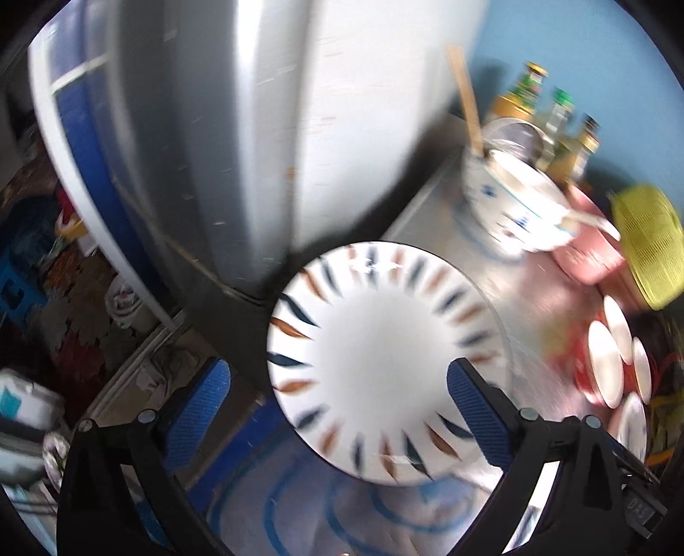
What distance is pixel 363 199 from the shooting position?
315 millimetres

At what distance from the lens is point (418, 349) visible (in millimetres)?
213

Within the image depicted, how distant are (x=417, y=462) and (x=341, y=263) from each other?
168mm

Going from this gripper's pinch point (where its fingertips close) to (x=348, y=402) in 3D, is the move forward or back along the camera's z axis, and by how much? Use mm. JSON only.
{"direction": "forward", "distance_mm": 49}

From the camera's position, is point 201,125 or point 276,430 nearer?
point 201,125

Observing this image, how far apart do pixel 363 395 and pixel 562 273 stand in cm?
40.5

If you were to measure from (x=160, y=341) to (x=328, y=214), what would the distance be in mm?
979

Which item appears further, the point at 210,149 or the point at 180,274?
the point at 180,274

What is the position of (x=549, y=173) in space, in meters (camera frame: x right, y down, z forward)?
(0.388, -0.208, 0.342)

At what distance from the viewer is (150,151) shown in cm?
15.8

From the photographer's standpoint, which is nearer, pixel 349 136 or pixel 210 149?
pixel 210 149

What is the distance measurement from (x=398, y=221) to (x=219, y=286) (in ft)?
0.716

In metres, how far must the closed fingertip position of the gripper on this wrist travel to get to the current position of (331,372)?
0.067

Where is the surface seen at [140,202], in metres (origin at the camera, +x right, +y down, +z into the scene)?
(-0.268, -0.110, 0.263)

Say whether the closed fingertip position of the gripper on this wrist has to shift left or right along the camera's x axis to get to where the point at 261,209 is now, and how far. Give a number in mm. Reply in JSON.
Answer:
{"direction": "left", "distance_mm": 52}

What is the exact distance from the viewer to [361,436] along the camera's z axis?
163 mm

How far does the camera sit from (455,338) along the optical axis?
221 mm

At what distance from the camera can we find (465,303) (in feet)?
0.744

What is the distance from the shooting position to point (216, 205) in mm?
161

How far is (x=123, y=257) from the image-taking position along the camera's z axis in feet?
1.672

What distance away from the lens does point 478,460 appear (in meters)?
0.170

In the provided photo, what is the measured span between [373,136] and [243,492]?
32.7cm

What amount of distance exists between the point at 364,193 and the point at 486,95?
1.345ft

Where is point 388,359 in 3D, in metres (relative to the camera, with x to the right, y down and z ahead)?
(0.038, 0.061, 0.204)

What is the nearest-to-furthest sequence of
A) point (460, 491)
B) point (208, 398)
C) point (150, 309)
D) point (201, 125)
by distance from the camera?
point (208, 398)
point (201, 125)
point (460, 491)
point (150, 309)

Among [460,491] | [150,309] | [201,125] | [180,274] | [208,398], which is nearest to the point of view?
[208,398]

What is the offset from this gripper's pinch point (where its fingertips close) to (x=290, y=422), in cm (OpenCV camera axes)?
(-3.0, 4.8, 1.0)
